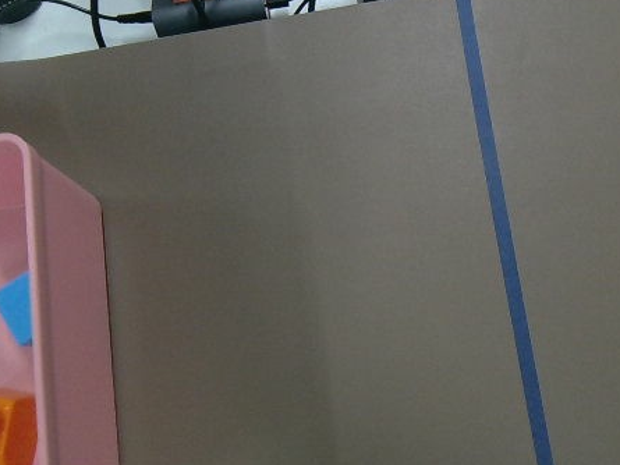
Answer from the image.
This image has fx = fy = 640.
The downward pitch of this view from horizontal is 77°.
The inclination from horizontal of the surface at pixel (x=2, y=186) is 87°.
